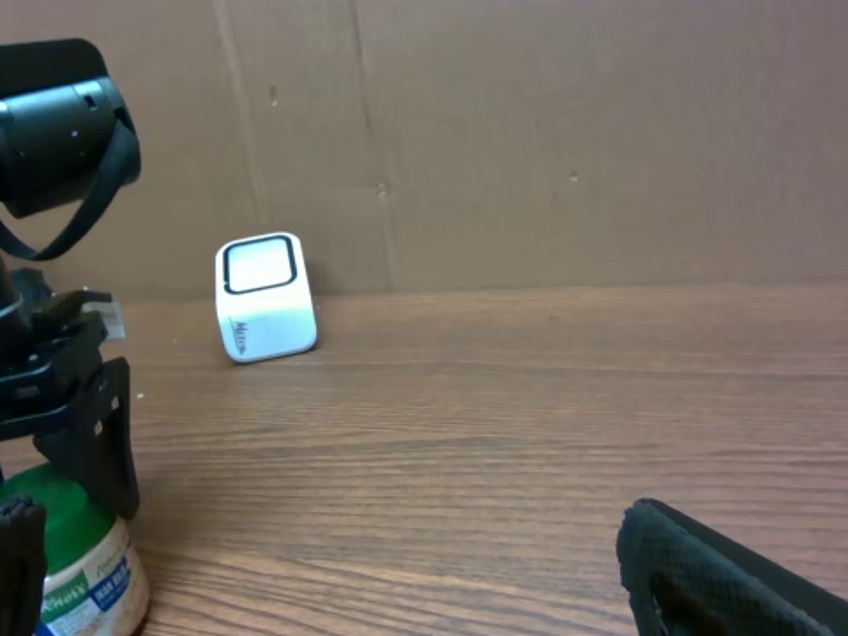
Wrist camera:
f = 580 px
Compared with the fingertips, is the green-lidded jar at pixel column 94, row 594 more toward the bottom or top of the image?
Bottom.
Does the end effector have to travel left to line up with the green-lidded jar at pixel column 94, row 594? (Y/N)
Y.
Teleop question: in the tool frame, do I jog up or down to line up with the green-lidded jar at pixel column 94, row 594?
Down.
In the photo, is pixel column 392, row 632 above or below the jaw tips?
Below.
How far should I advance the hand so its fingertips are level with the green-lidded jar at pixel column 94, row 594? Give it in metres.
Around 0.114 metres.
